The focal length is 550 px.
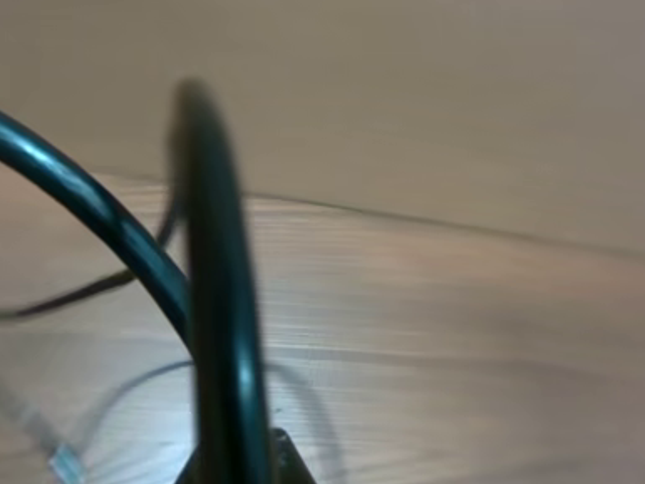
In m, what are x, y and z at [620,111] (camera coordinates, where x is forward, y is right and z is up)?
(0.521, 0.262, 0.116)

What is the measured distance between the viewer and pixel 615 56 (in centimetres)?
45.4

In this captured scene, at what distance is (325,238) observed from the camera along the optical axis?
60.2 centimetres

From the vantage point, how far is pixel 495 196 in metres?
0.635

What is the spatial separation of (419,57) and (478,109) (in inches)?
3.68

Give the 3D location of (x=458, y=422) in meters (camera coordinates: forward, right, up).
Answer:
(0.573, 0.137, -0.186)

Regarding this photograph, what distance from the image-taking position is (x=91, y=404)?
0.431 meters

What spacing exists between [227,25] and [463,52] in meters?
0.180

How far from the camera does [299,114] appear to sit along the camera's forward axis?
0.471 m

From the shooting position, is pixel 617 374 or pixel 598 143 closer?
pixel 598 143

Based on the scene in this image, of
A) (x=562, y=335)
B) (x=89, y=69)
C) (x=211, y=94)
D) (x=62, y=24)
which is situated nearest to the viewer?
(x=62, y=24)

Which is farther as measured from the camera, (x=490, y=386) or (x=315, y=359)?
(x=490, y=386)

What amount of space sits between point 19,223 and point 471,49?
0.409 m

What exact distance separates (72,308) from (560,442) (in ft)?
1.731

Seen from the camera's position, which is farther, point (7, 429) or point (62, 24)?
point (7, 429)

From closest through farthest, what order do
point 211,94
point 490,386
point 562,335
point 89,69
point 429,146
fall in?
point 89,69, point 211,94, point 429,146, point 490,386, point 562,335

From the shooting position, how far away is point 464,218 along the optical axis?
67.9 centimetres

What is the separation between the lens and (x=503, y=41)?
42.3cm

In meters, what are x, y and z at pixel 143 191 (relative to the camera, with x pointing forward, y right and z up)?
(0.532, -0.181, 0.051)

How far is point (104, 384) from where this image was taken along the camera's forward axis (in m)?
0.443

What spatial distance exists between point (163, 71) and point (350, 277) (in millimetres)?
293

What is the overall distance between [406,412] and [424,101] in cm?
29.9

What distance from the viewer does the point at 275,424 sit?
491 millimetres
